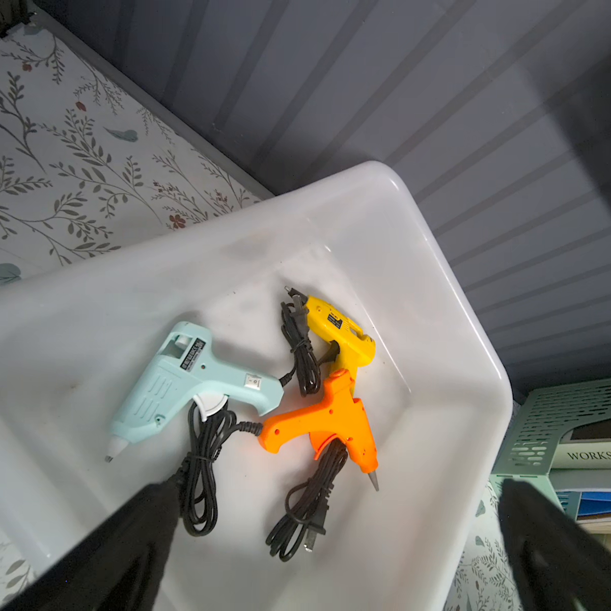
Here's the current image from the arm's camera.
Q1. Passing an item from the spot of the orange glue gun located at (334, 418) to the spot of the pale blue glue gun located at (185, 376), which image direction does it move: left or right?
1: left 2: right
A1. 1

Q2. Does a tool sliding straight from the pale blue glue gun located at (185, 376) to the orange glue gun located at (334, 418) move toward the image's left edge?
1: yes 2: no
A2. 2

